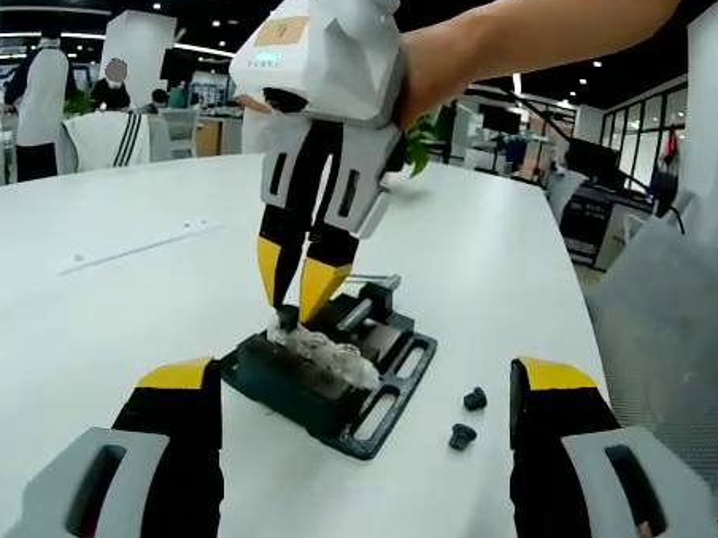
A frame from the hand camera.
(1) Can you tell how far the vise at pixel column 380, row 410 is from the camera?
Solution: 24.1 centimetres
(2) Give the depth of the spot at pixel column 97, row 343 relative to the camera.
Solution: 23.4 centimetres
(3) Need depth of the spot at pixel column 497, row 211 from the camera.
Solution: 95.1 centimetres
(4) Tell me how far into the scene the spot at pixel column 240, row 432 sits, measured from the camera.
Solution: 20.4 centimetres
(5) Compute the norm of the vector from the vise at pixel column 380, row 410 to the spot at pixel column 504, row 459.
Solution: 10.3 centimetres
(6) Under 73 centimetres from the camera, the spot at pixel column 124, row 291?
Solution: yep
